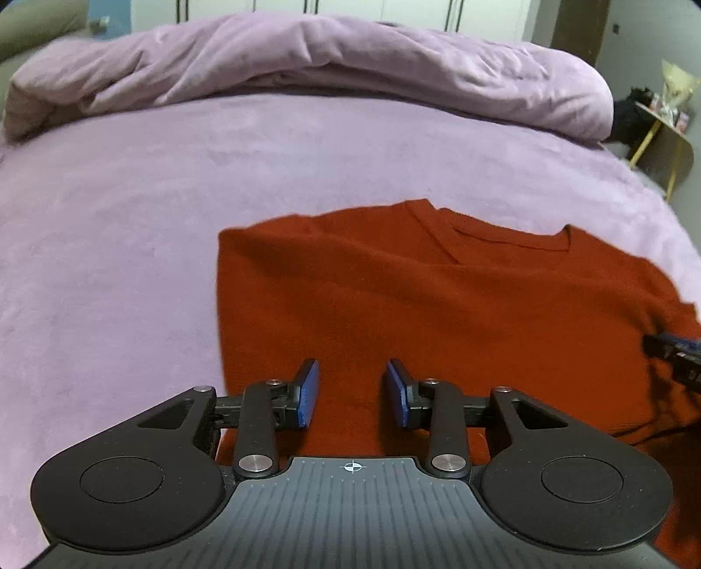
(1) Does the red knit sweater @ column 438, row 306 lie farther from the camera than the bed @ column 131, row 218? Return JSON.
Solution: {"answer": false}
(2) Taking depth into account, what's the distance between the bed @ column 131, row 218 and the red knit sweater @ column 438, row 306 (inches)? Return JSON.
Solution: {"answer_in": 10.7}
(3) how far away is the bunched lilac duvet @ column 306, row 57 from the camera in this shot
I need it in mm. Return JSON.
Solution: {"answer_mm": 487}
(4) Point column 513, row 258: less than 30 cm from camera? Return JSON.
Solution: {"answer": true}
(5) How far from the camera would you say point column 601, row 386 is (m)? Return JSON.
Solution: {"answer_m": 0.153}
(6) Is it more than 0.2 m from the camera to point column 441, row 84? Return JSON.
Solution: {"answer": true}
